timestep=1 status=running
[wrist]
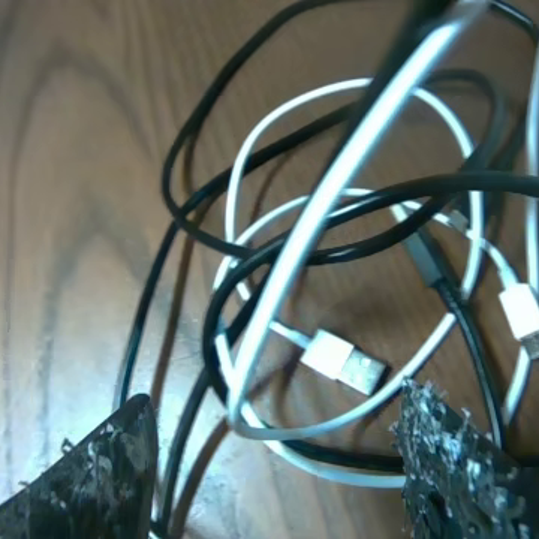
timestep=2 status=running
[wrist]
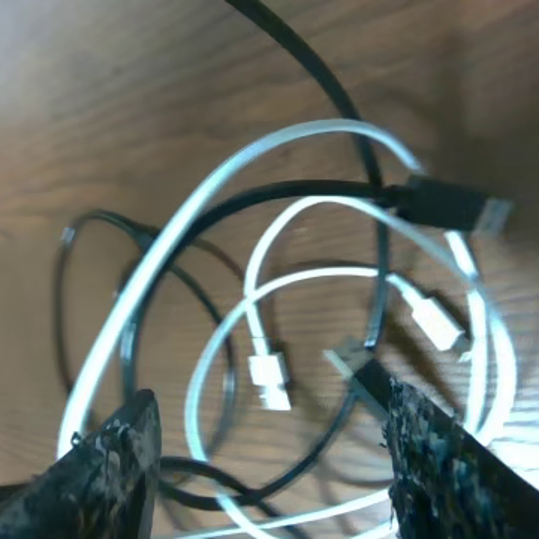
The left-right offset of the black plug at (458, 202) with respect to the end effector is 0.064 m right.
